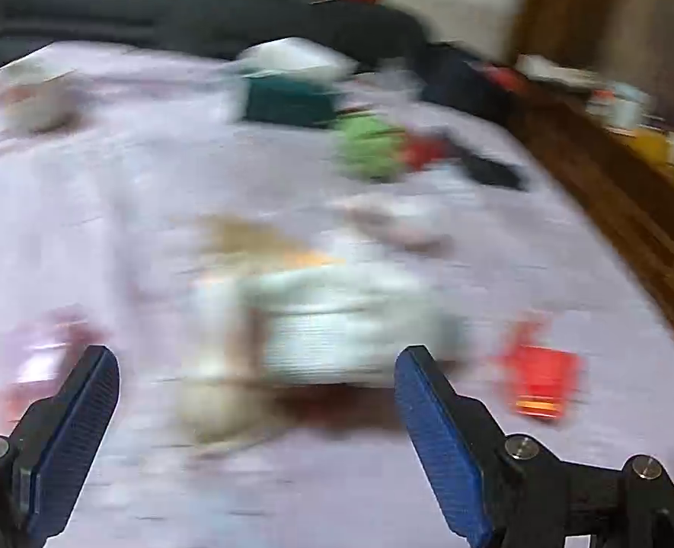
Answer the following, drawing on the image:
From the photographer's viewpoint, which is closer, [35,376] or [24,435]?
[24,435]

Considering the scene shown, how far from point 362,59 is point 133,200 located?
1377 millimetres

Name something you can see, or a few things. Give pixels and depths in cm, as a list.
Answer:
- small red packet [543, 378]: 31.9 cm

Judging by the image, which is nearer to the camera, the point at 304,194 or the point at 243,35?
the point at 304,194

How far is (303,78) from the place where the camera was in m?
0.58

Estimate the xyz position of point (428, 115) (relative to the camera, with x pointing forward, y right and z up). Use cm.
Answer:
(77.5, 16.6, 27.0)

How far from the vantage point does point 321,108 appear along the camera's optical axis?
0.58 m

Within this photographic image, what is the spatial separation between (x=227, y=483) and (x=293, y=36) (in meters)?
1.55

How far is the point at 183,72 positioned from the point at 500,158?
1.691ft

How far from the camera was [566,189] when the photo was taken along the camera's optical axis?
45.77 inches

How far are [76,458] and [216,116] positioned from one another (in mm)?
544

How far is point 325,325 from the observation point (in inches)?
8.89

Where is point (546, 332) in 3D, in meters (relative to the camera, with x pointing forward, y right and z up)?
(0.389, 0.189, -0.055)

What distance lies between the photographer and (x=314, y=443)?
0.24m

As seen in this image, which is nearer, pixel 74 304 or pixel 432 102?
pixel 74 304

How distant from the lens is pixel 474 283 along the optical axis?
41.8 cm

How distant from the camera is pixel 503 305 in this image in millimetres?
404

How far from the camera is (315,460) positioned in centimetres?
23.5
